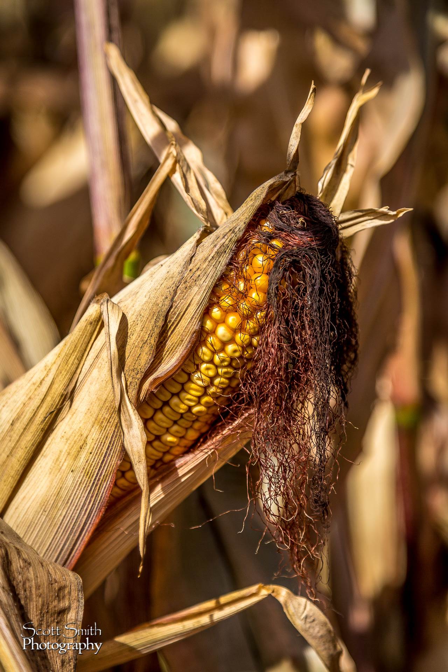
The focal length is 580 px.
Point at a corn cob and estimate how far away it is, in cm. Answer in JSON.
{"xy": [207, 362], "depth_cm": 24.8}
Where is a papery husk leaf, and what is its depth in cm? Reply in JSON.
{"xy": [127, 414], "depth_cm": 24.2}
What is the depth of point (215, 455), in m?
0.279
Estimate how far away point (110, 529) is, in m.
0.277
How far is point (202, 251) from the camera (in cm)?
24.6
